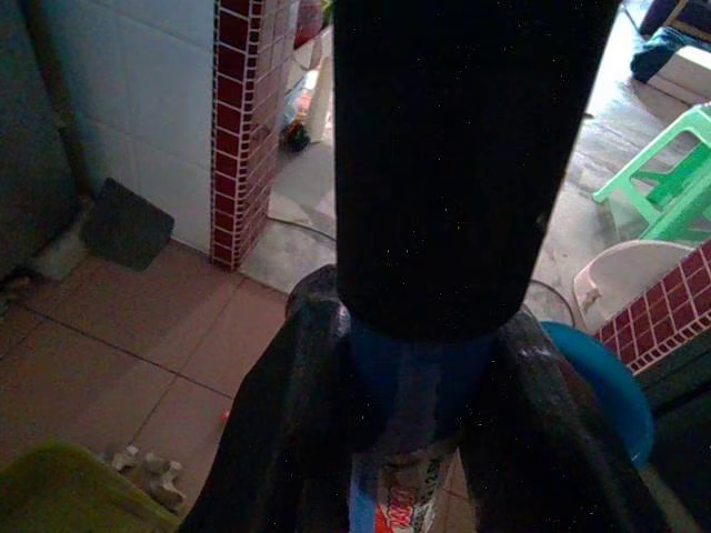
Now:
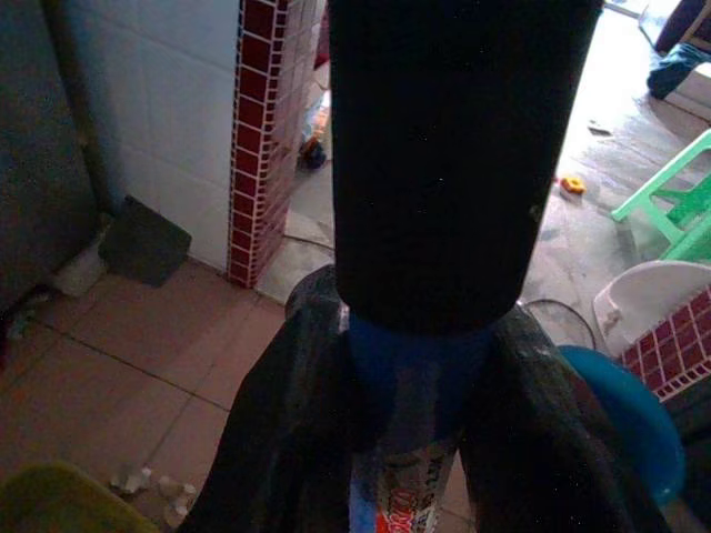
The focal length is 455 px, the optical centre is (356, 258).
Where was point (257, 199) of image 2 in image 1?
[238, 180]
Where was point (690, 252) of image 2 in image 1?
[667, 232]
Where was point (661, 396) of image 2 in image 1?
[634, 370]
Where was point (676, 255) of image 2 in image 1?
[653, 236]
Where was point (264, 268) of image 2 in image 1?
[248, 249]
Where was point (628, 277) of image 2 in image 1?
[606, 256]
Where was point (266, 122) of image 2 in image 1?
[245, 102]
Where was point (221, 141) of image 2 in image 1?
[201, 121]
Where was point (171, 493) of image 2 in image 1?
[157, 469]
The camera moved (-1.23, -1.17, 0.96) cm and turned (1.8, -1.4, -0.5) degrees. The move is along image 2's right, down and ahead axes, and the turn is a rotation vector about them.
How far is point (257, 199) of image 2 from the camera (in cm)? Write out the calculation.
Match in image 1: (238, 180)
Lens distortion: small
Corrected for the turn = (238, 180) rotated by (-1.8, 1.4, 0.5) degrees = (251, 194)
Parallax in x = 251 - 257 = -6 px, too small to triangulate
Estimated depth: about 86.6 cm
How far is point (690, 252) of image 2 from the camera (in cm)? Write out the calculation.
Match in image 1: (667, 232)
Lens distortion: small
Corrected for the turn = (667, 232) rotated by (-1.8, 1.4, 0.5) degrees = (683, 249)
Parallax in x = 683 - 690 = -7 px, too small to triangulate
Estimated depth: about 138.7 cm
